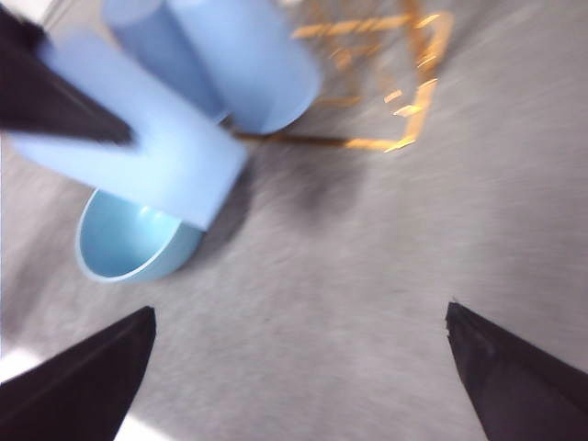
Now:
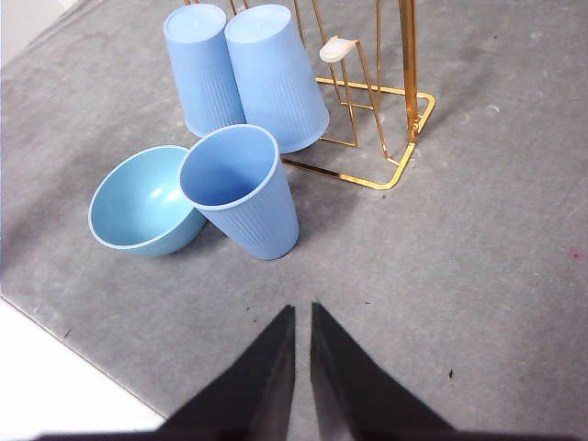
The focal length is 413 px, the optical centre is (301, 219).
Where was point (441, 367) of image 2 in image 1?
hidden
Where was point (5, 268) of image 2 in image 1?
[19, 315]
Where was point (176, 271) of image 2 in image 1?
[185, 289]
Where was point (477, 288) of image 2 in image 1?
[542, 249]
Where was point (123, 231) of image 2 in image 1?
[119, 258]
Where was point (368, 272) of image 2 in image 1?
[399, 253]
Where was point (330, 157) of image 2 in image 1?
[331, 122]
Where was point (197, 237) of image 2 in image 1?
[200, 246]
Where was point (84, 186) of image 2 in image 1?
[79, 212]
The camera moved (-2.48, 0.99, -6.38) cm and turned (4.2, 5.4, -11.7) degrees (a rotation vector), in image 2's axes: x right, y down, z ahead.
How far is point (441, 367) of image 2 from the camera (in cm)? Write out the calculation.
In image 1: hidden, so can't triangulate
Depth by eye ≈ 29.9 cm
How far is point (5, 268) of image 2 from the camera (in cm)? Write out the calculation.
In image 1: (19, 315)
Lens distortion: small
With the camera's turn undone = (19, 315) rotated by (-4.2, -5.4, 11.7) degrees = (-66, 286)
Parallax in x = -66 − 5 = -71 px
Pixels from centre = -66 − 301 = -367 px
Depth = (focal length × move right − pixels from centre × move ahead) / parallax = (413 × (-2.48) − (-367) × (-6.38)) / (-71) = (-1024.24 − 2341.46) / (-71) = -3365.7 / (-71) = 47.4 cm
